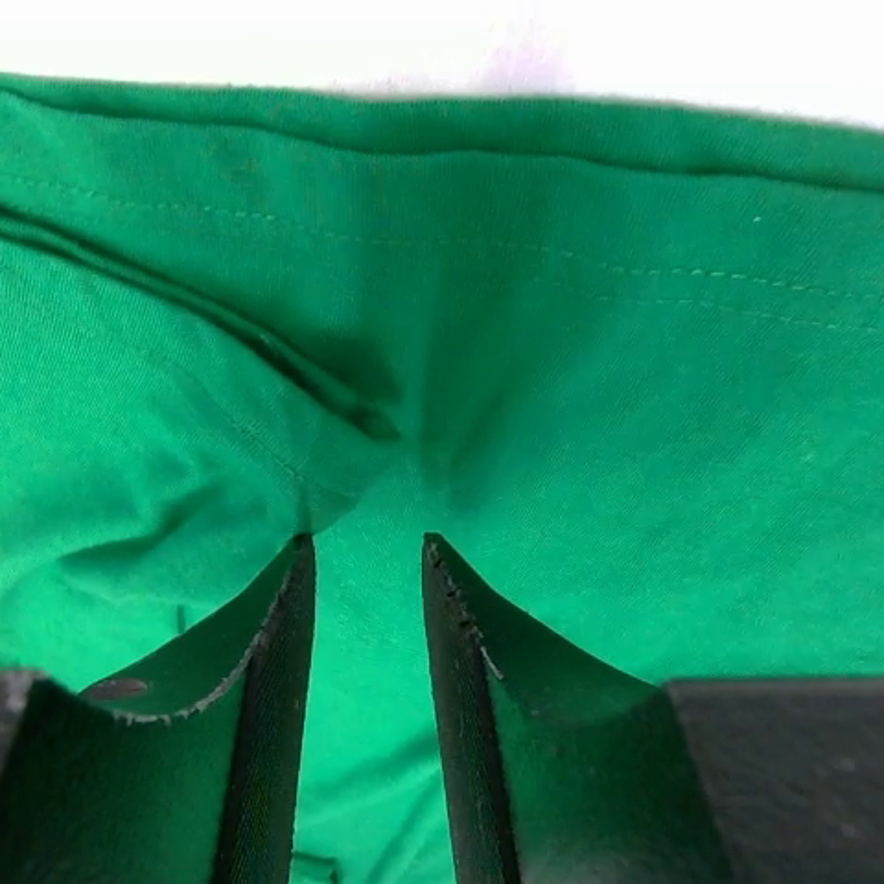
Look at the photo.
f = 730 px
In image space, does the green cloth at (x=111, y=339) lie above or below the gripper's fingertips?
above
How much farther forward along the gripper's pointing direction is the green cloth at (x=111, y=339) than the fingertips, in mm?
24 mm
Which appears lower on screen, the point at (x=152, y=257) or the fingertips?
the fingertips
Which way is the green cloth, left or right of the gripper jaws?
left
